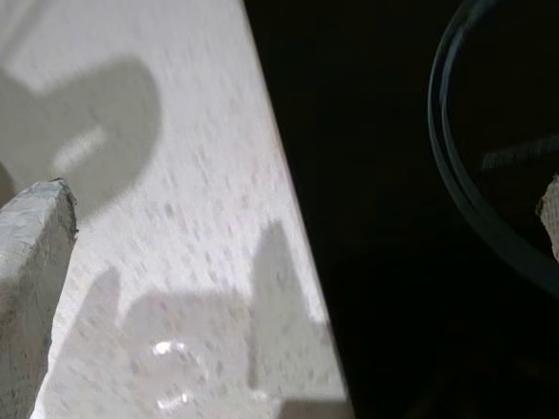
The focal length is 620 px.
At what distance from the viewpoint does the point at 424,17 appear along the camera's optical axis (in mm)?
293

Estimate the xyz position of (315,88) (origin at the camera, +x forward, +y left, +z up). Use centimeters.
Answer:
(28.7, -1.6, 5.5)

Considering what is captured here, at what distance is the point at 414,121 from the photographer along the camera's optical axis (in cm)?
27.1

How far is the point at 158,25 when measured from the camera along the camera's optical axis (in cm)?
32.5

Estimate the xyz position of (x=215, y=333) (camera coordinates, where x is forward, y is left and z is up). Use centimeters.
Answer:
(24.9, 2.6, -5.0)

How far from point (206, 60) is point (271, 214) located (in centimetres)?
9.3

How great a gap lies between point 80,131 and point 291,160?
109 millimetres

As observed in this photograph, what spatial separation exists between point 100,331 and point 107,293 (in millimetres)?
17

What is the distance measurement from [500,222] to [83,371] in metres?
0.179

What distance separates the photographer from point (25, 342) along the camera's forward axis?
93 mm

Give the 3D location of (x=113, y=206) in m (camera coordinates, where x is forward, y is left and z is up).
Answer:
(0.283, 0.077, 0.001)

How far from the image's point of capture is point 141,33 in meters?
0.324

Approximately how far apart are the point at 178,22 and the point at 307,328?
17.6 cm

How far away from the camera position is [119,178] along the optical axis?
0.948 feet

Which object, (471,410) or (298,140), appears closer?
(471,410)

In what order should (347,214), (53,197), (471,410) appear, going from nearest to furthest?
(53,197) < (471,410) < (347,214)

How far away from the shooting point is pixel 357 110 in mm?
278

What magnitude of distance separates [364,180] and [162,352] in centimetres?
11.0

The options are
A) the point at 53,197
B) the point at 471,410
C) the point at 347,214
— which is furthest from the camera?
the point at 347,214

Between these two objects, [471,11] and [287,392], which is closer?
[287,392]

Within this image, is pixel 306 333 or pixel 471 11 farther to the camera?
pixel 471 11

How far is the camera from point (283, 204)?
268 millimetres

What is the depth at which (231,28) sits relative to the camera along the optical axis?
315 millimetres
